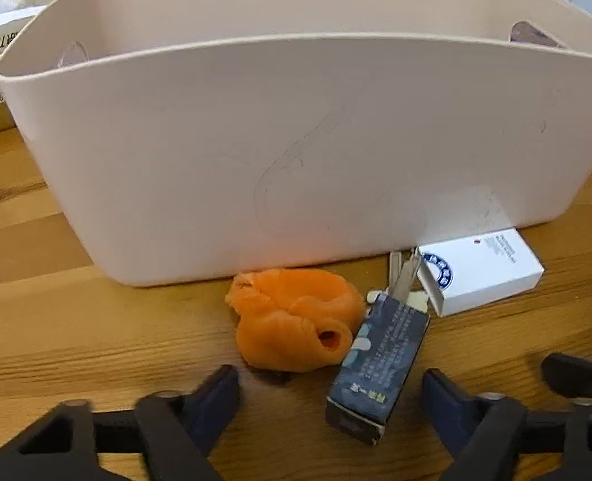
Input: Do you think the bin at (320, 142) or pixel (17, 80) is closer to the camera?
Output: pixel (17, 80)
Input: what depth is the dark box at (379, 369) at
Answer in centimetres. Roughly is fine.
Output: about 14 centimetres
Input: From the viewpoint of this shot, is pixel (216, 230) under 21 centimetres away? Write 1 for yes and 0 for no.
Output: 1
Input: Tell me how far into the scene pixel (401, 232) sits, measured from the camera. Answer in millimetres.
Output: about 185 millimetres
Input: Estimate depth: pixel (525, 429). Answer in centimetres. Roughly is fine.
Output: about 8 centimetres
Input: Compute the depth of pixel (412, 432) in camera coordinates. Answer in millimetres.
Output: about 148 millimetres
